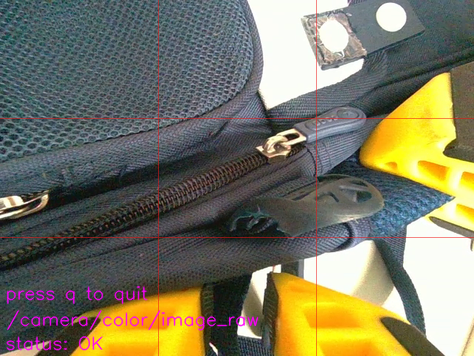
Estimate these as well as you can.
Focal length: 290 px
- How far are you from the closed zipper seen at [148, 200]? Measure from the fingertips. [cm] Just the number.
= 4.0
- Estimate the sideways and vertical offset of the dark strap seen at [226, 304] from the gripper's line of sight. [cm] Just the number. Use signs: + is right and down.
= -0.5, 1.3
